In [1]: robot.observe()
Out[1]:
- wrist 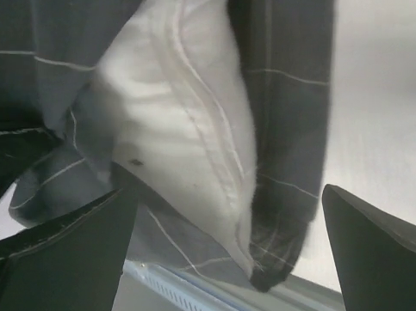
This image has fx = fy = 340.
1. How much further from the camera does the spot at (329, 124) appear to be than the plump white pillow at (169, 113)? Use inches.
Approximately 2 inches
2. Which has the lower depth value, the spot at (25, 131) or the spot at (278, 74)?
The spot at (25, 131)
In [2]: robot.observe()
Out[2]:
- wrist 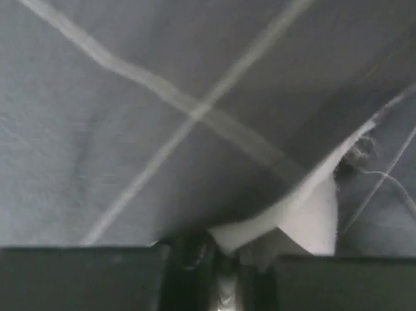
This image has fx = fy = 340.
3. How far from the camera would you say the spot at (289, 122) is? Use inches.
Approximately 4 inches
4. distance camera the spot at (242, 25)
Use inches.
Approximately 4 inches
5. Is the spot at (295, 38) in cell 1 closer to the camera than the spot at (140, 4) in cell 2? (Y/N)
N
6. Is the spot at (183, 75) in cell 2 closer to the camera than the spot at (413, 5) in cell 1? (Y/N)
Y
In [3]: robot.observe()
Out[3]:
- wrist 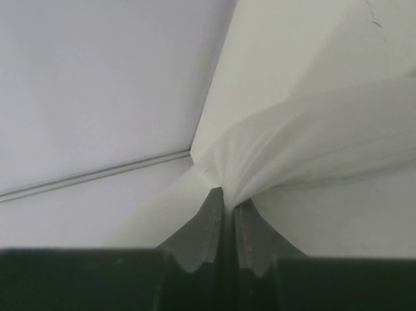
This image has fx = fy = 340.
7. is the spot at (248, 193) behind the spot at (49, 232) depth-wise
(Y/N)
N
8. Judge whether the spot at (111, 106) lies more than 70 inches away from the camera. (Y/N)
N
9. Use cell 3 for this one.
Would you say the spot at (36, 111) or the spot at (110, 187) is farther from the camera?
The spot at (110, 187)
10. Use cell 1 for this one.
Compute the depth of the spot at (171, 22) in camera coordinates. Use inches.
Approximately 6 inches
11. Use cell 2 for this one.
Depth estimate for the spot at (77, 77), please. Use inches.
Approximately 4 inches
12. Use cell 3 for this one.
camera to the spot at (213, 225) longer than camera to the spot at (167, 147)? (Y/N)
N
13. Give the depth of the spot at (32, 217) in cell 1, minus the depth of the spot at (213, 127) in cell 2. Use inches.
4 inches
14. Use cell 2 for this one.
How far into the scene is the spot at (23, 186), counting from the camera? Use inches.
Approximately 5 inches
